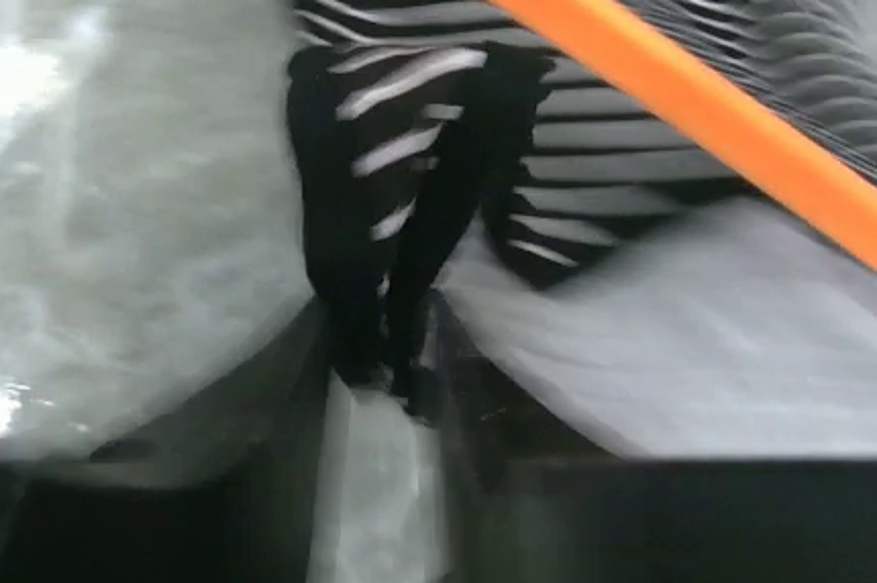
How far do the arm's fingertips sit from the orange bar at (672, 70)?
66 millimetres.
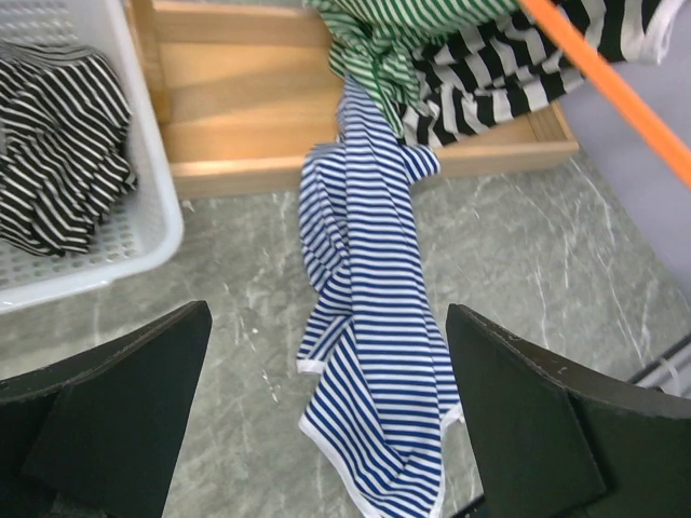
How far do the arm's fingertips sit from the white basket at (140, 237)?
351 millimetres.
